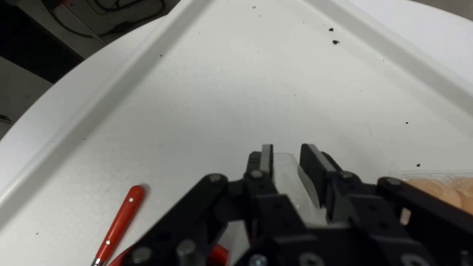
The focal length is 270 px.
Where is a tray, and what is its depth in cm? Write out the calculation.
Location: (238, 79)
Opposite edges: (34, 157), (430, 58)
Size in the image = sqrt((430 - 34)^2 + (157 - 58)^2) = 408 px
True size ≈ 47.8 cm
Distance = focal length * true size / size in the image = 270 * 47.8 / 408 = 31.6 cm
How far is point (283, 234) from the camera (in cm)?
8.4
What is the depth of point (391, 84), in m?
0.33
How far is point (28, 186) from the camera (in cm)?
30.9
